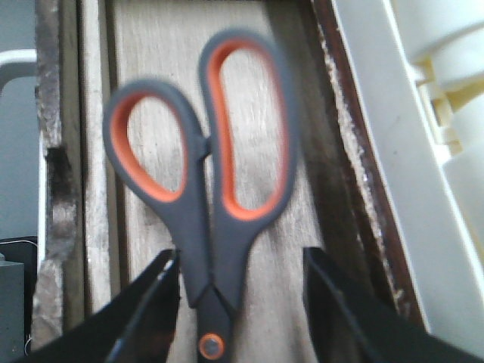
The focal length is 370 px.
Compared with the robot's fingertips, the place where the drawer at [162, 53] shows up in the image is higher.
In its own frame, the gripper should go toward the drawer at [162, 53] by 5.0 cm to the left and 6.0 cm up.
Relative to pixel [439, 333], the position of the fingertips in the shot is higher.
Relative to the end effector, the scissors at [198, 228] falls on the left.
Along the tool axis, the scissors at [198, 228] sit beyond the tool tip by 1.5 cm.
